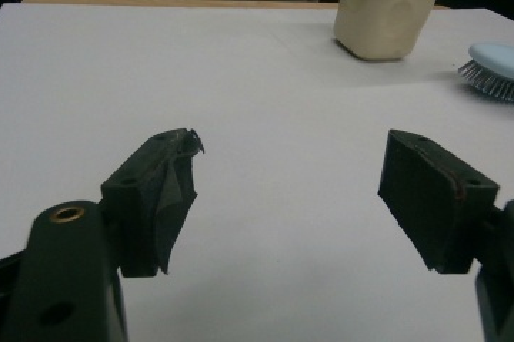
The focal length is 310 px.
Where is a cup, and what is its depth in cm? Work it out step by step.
Pixel: (380, 27)
Edge pixels: (333, 30), (420, 30)
Apparent size = 420 - 333 = 87 px
Physical size ≈ 9.7 cm
Distance from the camera = focal length × physical size / apparent size = 310 × 9.7 / 87 = 34.6 cm
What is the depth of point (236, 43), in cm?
34.4
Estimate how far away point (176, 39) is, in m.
0.330
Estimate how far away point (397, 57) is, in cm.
36.1
